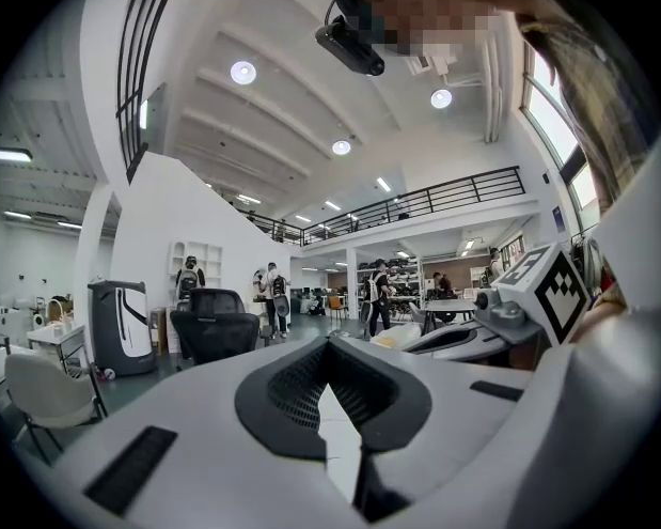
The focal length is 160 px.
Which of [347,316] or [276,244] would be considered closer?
[276,244]

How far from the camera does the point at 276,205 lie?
6.914m

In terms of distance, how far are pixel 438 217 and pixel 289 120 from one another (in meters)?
4.821

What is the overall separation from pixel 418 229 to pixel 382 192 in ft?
8.027

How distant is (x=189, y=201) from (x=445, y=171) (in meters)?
5.986

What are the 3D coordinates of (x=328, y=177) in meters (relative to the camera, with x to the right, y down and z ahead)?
(-0.066, -3.151, 5.408)

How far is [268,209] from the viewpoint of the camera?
7166 millimetres

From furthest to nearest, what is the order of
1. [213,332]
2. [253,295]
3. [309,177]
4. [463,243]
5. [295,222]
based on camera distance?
1. [295,222]
2. [309,177]
3. [463,243]
4. [253,295]
5. [213,332]

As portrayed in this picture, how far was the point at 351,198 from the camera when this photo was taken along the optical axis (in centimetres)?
581.4

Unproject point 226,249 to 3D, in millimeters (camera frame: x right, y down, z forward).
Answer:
(-2084, -295, 2888)

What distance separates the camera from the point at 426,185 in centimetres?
371.6

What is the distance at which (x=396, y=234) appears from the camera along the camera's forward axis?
13.172ft

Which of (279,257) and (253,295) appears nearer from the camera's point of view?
(253,295)

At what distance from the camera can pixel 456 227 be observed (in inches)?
123.89

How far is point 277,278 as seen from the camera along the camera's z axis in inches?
129.81

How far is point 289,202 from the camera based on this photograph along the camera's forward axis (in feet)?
21.170

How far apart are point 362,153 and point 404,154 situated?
1.380 metres

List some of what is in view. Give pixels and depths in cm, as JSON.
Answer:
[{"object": "black office chair", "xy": [213, 329], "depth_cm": 69.6}]
